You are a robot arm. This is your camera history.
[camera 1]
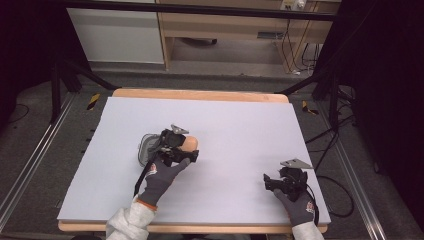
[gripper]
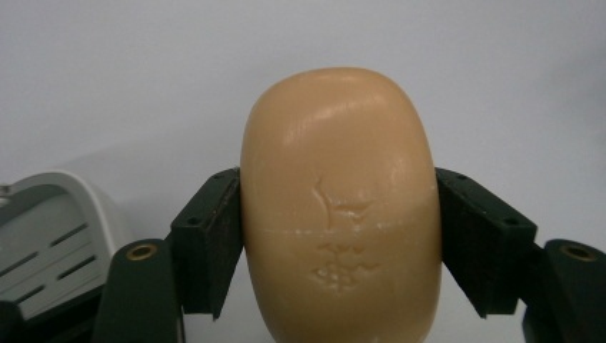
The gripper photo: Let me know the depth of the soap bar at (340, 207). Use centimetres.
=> 7.5 centimetres from the camera.
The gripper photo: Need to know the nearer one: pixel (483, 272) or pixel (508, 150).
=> Pixel (483, 272), it seems.
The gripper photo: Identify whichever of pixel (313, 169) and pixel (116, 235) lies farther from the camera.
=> It's pixel (116, 235).
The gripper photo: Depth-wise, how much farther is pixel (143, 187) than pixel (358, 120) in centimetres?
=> Just about 11.1 centimetres.
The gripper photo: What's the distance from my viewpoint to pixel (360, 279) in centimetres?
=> About 7.4 centimetres.
